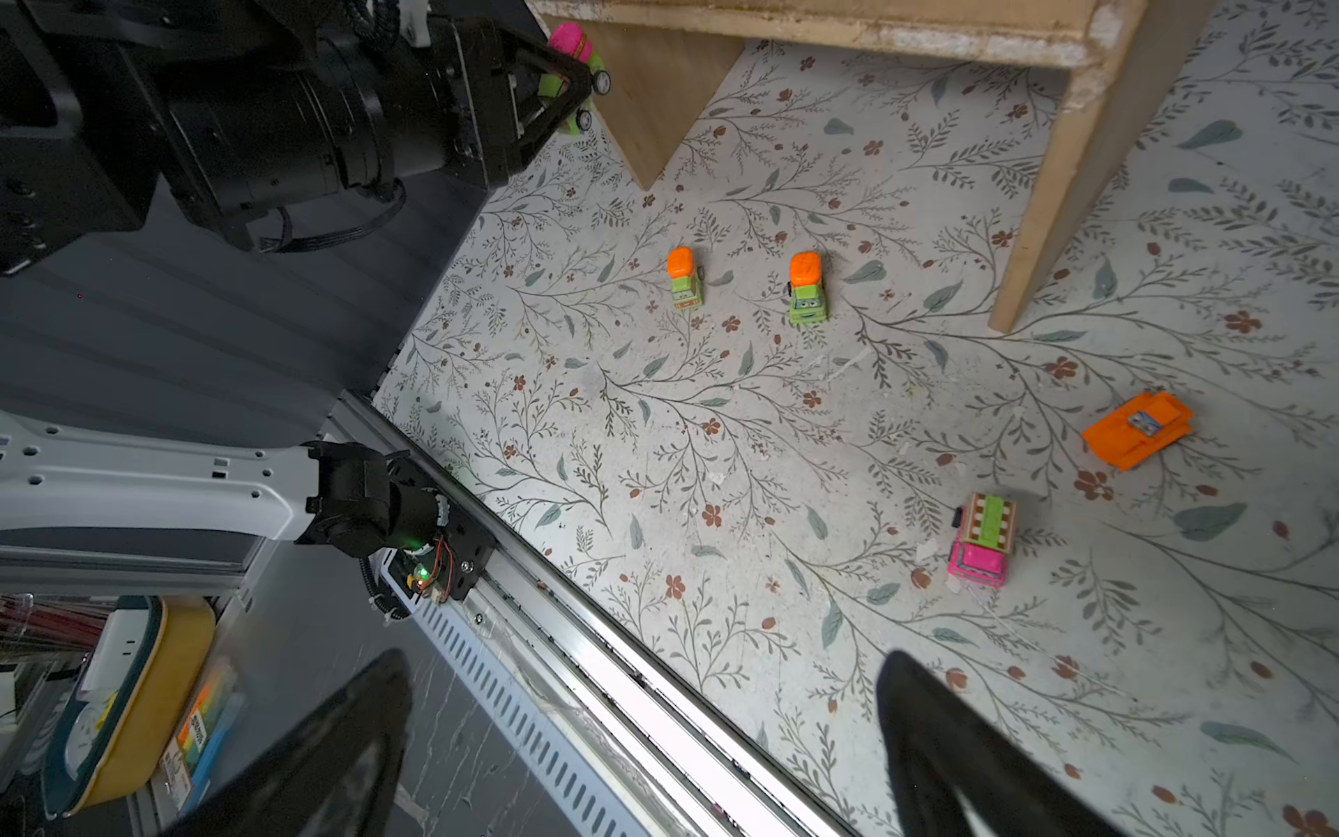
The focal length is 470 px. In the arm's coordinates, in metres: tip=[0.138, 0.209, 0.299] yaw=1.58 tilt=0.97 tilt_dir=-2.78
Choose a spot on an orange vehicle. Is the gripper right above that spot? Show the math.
Orange vehicle: at (1137, 431)
Going straight down, the gripper lands at: (825, 640)
Offset right in the image ≈ 0.194 m
Offset up in the image ≈ 0.104 m
Image right, in the arm's axes = (cos(yaw), sin(yaw)) = (cos(1.58), sin(1.58)) = (-0.009, 1.000)
Image up, in the arm's axes = (-sin(yaw), cos(yaw)) = (-1.000, -0.009)
Move = offset right × image right + offset up × image up = 0.194 × (-0.009, 1.000) + 0.104 × (-1.000, -0.009) = (-0.106, 0.193) m
Target = tip + move = (0.138, 0.209) + (-0.106, 0.193) = (0.032, 0.402) m
Distance to move = √((-0.106)² + 0.193²) = 0.220 m
Lined up (within 0.02 m)? 0.220 ≥ 0.02, so no
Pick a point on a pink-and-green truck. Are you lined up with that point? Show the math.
Pink-and-green truck: at (982, 539)
Going straight down, the gripper lands at: (825, 640)
Offset right in the image ≈ 0.103 m
Offset up in the image ≈ 0.052 m
Image right, in the arm's axes = (cos(yaw), sin(yaw)) = (cos(1.58), sin(1.58)) = (-0.009, 1.000)
Image up, in the arm's axes = (-sin(yaw), cos(yaw)) = (-1.000, -0.009)
Move = offset right × image right + offset up × image up = 0.103 × (-0.009, 1.000) + 0.052 × (-1.000, -0.009) = (-0.053, 0.103) m
Target = tip + move = (0.138, 0.209) + (-0.053, 0.103) = (0.085, 0.312) m
Distance to move = √((-0.053)² + 0.103²) = 0.116 m
Lined up (within 0.02 m)? 0.116 ≥ 0.02, so no
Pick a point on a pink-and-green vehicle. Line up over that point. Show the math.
Pink-and-green vehicle: at (567, 40)
Going straight down, the gripper lands at: (825, 640)
Offset right in the image ≈ -0.068 m
Offset up in the image ≈ 0.310 m
Image right, in the arm's axes = (cos(yaw), sin(yaw)) = (cos(1.58), sin(1.58)) = (-0.009, 1.000)
Image up, in the arm's axes = (-sin(yaw), cos(yaw)) = (-1.000, -0.009)
Move = offset right × image right + offset up × image up = -0.068 × (-0.009, 1.000) + 0.310 × (-1.000, -0.009) = (-0.309, -0.071) m
Target = tip + move = (0.138, 0.209) + (-0.309, -0.071) = (-0.171, 0.138) m
Distance to move = √((-0.309)² + (-0.071)²) = 0.317 m
Lined up already (within 0.02 m)? 0.317 ≥ 0.02, so no
